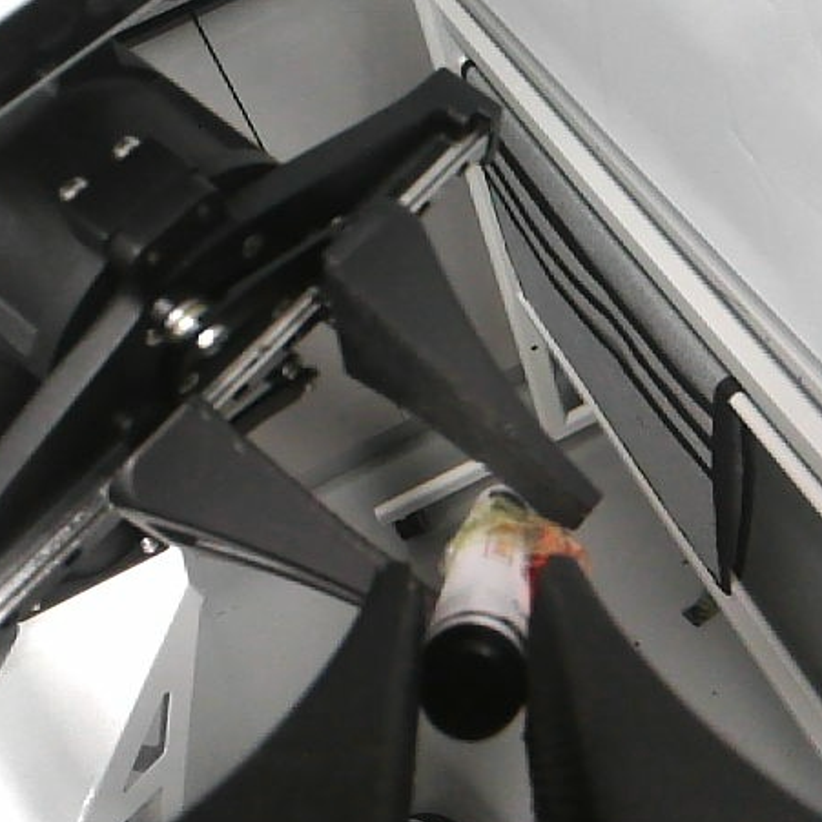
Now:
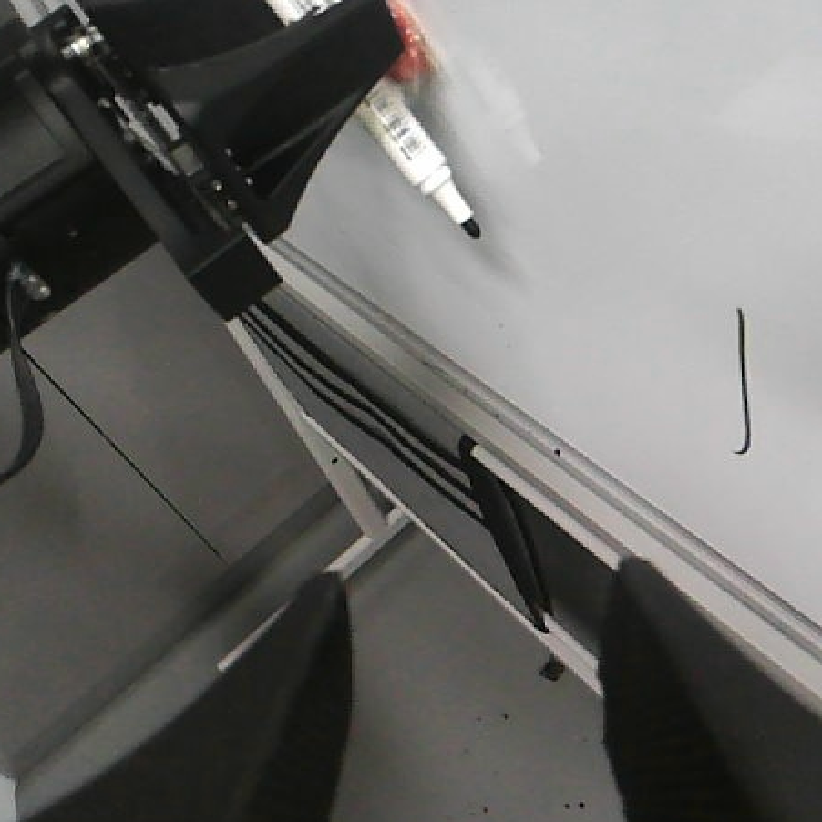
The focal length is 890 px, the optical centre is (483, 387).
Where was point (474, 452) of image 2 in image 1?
[733, 400]
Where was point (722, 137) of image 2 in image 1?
out of view
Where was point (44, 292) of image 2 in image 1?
moved
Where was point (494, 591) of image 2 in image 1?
[676, 528]
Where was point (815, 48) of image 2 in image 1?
out of view
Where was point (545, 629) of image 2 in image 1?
[728, 591]
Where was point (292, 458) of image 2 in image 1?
[490, 330]
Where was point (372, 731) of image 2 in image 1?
hidden
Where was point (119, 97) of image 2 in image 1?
out of view
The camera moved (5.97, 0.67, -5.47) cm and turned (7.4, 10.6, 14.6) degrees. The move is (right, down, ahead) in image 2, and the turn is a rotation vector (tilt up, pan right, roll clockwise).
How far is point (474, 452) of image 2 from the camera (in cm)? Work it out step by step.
Match in image 1: (733, 400)
Lens distortion: small
Corrected for the turn = (733, 400) rotated by (-7.4, -10.6, -14.6) degrees = (574, 471)
Parallax in x = 574 - 474 = 100 px
Pixels from centre = 574 - 483 = 91 px
Depth = (focal length * move right - pixels from centre * move ahead) / parallax = (890 * 5.97 - 91 * (-5.47)) / 100 = (5313.3 - (-497.77)) / 100 = 5811.07 / 100 = 58.1 cm
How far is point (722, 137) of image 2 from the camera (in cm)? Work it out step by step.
Match in image 1: out of view, so can't triangulate
Depth ≈ 20.9 cm
